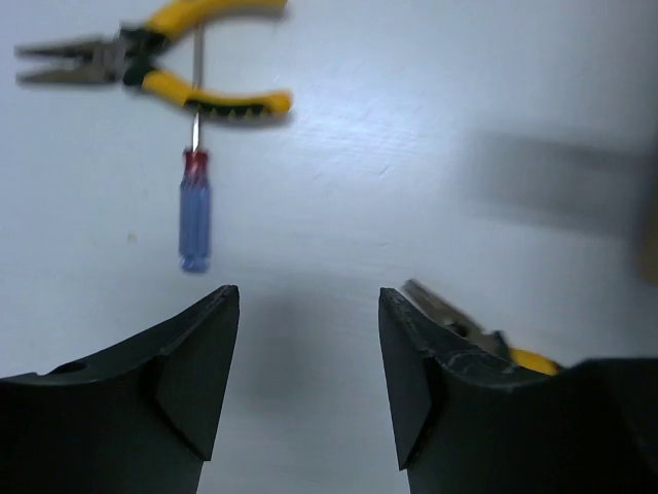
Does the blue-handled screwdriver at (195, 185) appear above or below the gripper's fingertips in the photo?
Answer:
The blue-handled screwdriver at (195, 185) appears above the gripper's fingertips in the photo.
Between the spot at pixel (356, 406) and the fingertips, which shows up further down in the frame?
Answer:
In the frame, the spot at pixel (356, 406) appears further down.
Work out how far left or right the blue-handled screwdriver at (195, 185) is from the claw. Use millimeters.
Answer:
The off-center distance of the blue-handled screwdriver at (195, 185) from the gripper centerline is 70mm left.
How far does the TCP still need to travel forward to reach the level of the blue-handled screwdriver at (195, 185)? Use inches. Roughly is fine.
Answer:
The remaining forward travel before the fingers are even with the blue-handled screwdriver at (195, 185) is 4in.
